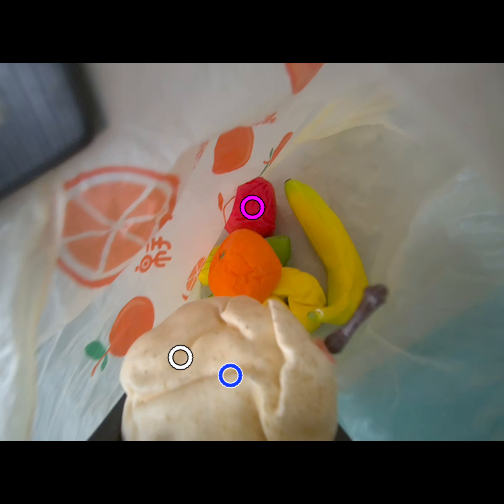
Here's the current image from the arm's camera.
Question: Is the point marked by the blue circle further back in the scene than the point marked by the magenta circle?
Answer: no

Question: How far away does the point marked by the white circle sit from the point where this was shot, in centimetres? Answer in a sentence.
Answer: I'd estimate 6.9 cm.

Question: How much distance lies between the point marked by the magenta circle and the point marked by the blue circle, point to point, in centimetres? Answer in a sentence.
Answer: The distance is about 18.6 cm.

